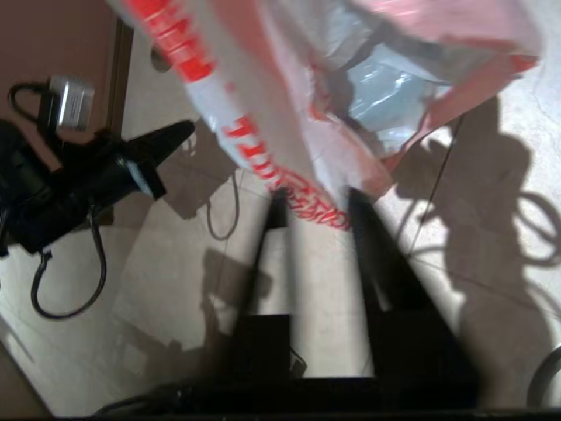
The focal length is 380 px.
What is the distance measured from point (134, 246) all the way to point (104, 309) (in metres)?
0.196

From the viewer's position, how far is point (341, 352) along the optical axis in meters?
0.621

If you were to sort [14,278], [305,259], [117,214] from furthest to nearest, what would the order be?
[14,278], [117,214], [305,259]

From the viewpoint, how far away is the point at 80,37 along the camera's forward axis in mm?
590

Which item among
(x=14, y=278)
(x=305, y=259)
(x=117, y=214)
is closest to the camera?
(x=305, y=259)

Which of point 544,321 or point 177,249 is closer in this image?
point 544,321

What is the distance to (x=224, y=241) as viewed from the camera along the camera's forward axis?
707 millimetres

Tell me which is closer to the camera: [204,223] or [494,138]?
[494,138]

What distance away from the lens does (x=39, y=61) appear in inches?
21.77

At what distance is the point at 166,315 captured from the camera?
801 millimetres

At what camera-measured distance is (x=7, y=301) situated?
1103 mm

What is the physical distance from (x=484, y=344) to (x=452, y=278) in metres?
0.100

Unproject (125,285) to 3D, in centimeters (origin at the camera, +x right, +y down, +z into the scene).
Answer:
(-34.8, 16.8, 85.0)

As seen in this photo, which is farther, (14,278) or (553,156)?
(14,278)

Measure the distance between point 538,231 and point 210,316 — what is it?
574 millimetres

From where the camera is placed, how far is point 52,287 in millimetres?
1001

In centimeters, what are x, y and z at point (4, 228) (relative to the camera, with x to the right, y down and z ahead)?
(-22.3, 1.4, 30.8)

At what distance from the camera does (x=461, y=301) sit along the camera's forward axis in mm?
524

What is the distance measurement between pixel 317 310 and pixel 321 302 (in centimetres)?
1.7

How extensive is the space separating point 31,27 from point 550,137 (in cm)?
70.4

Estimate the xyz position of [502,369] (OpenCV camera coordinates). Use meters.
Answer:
(0.310, 0.222, 0.510)

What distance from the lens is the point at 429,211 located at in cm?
52.8

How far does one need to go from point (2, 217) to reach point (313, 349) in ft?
1.639
